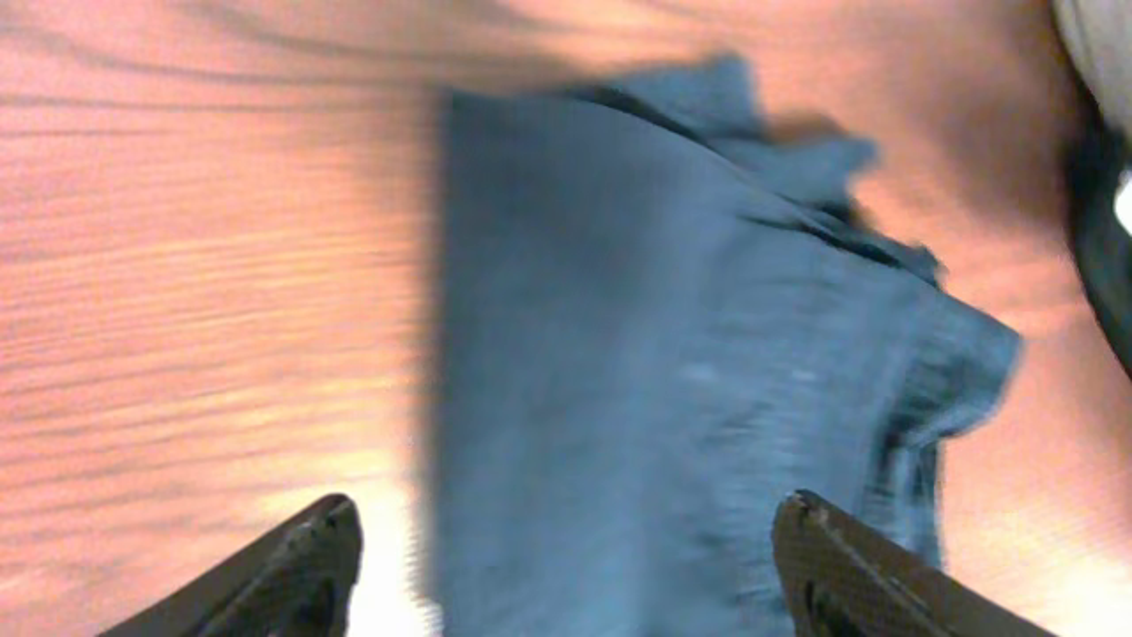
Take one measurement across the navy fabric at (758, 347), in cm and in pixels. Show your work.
True size ~ 26.6 cm
Edges: (441, 347), (1016, 347)
Size in the image = 1016 - 441 = 575 px
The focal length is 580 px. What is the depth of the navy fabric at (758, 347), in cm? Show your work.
Depth = focal length * true size / size in the image = 580 * 26.6 / 575 = 26.8 cm
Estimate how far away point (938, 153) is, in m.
0.343
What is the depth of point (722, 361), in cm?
27.1
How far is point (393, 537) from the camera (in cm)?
26.9
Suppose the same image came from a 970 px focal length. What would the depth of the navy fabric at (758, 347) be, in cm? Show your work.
Depth = focal length * true size / size in the image = 970 * 26.6 / 575 = 44.9 cm
